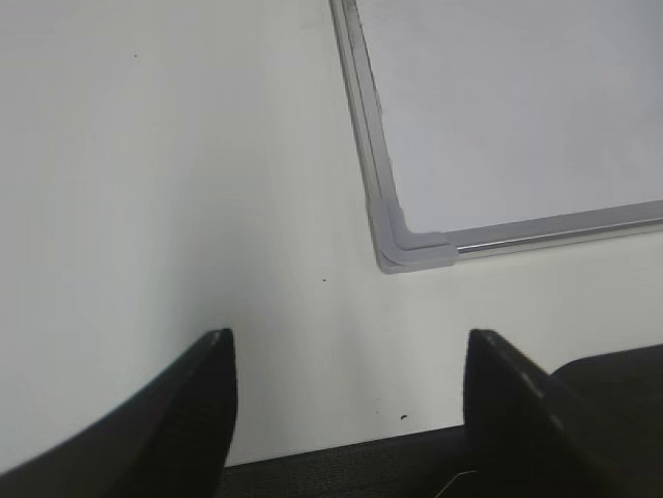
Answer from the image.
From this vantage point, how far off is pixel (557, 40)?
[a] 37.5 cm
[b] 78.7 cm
[a]
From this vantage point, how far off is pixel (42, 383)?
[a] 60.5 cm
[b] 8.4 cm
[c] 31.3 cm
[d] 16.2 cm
[c]
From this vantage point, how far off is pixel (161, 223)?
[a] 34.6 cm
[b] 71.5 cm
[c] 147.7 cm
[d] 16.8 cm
[a]
